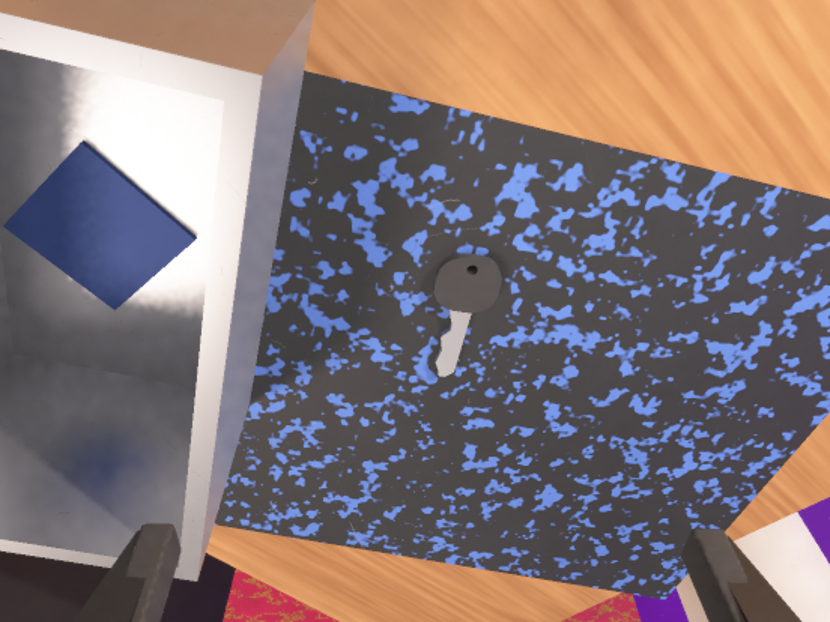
**Distance from the jaw tips to the key along the approach axis? [mm] Return JSON.**
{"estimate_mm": 107}

**Is the bin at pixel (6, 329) less than 500 mm from where the fingers end? Return JSON.**
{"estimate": true}

**does the tool need to go right to center on pixel (552, 343)
Return JSON.**
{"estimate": true}

**With a tolerance of 50 mm, is the gripper pointed at pixel (265, 376)? Return JSON.**
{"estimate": false}

**Exercise: find the lateral displacement from the fingertips to the tile. [mm] Return JSON. Use signs: + is right.**
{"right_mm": -107}

**distance from fingertips to pixel (472, 538)? [mm] Return JSON.**
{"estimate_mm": 201}

